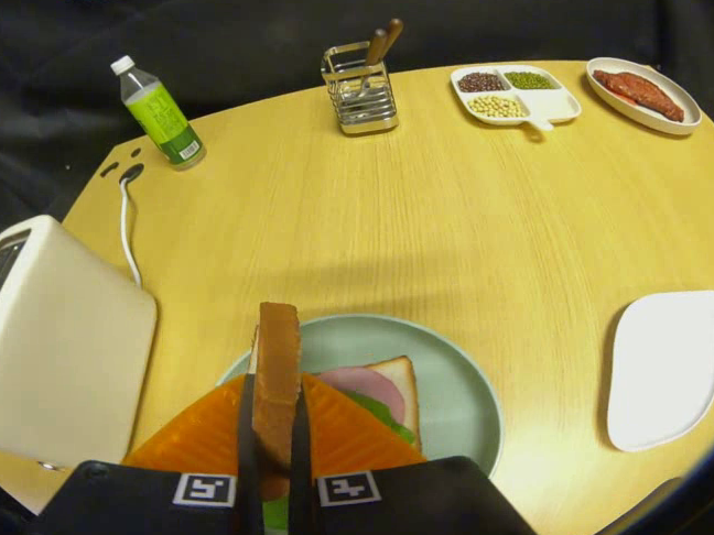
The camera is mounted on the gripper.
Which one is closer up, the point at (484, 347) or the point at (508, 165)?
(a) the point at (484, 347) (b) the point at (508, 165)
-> a
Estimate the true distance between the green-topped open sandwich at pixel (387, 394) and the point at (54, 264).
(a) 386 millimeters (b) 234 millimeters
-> b
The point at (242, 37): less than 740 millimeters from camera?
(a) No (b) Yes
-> b
